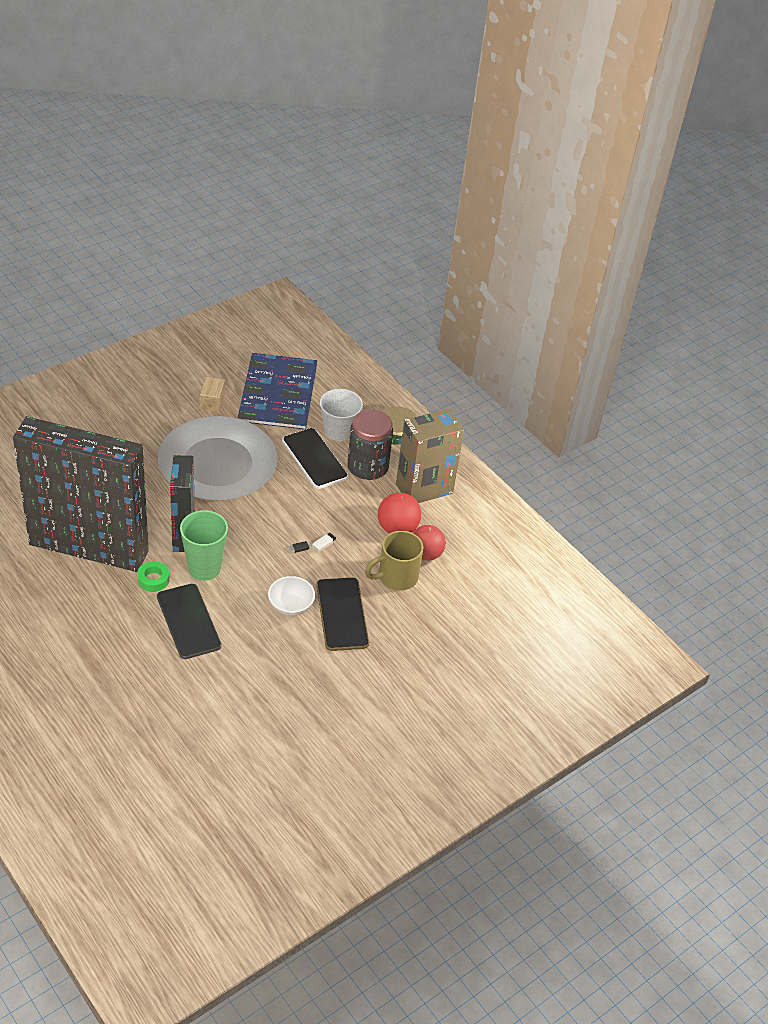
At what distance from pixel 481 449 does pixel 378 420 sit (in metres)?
1.18

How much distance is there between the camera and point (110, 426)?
9.173 feet

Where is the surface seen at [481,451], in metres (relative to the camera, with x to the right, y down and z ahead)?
(0.267, -0.166, 3.838)

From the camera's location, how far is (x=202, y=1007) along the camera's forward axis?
79.13 inches

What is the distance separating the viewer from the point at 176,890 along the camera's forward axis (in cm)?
212.7

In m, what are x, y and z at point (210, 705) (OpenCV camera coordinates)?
(-0.293, 0.326, 2.362)

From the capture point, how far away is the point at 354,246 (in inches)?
174.17

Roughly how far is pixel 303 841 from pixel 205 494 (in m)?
0.76

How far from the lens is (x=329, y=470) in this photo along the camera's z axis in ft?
9.03

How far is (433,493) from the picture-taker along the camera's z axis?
2.72m

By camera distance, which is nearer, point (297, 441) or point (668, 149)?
point (297, 441)

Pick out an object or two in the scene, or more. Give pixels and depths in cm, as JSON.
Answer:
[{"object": "cup", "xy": [339, 412], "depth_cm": 284.7}, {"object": "plug", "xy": [323, 542], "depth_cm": 261.7}]

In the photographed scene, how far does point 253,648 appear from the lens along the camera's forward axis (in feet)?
8.04

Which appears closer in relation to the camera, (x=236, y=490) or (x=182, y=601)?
(x=182, y=601)

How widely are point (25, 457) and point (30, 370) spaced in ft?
5.20

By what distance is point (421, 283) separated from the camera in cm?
432.4

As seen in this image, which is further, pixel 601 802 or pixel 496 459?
pixel 496 459

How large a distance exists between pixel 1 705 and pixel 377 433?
33.61 inches
